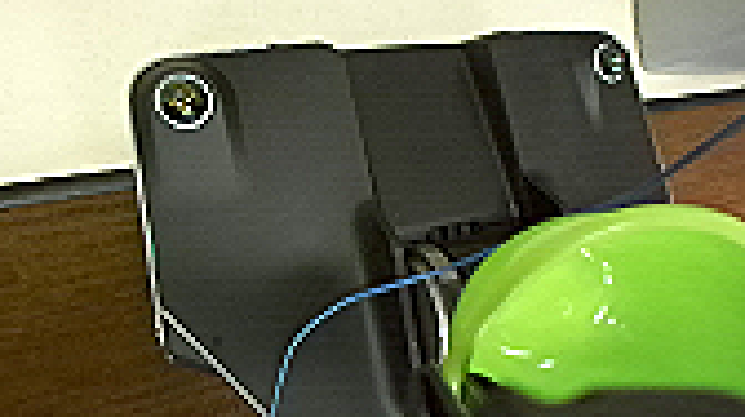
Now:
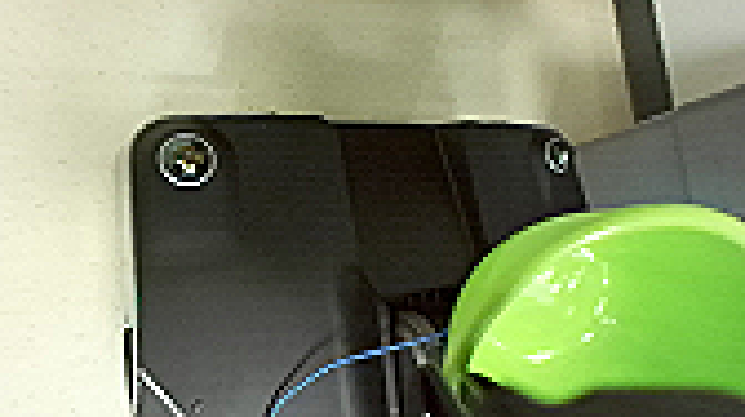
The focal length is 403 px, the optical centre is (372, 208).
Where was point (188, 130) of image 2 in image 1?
[183, 70]
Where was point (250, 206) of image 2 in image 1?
[254, 145]
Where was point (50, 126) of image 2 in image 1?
[79, 86]
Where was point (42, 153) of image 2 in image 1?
[75, 113]
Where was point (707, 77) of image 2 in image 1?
out of view
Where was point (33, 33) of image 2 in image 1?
out of view
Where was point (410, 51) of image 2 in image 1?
out of view
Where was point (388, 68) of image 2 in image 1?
out of view
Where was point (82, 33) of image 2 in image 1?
out of view
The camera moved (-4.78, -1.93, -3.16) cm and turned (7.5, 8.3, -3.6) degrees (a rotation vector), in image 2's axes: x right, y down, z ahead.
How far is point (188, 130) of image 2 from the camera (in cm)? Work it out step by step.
In image 1: (183, 70)
Lens distortion: small
Without the rotation = (183, 70) rotated by (-7.5, -8.3, 3.6) degrees = (123, 104)
Parallax in x = 123 - 188 = -65 px
Pixels from centre = 123 - 372 = -249 px
Depth = (focal length * move right - pixels from centre * move ahead) / parallax = (403 * (-4.78) - (-249) * (-3.16)) / (-65) = (-1926.34 - 786.84) / (-65) = -2713.18 / (-65) = 41.7 cm
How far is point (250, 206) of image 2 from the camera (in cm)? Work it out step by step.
In image 1: (254, 145)
Lens distortion: small
Without the rotation = (254, 145) rotated by (-7.5, -8.3, 3.6) degrees = (192, 187)
Parallax in x = 192 - 250 = -58 px
Pixels from centre = 192 - 372 = -180 px
Depth = (focal length * move right - pixels from centre * move ahead) / parallax = (403 * (-4.78) - (-180) * (-3.16)) / (-58) = (-1926.34 - 568.8) / (-58) = -2495.14 / (-58) = 43.0 cm
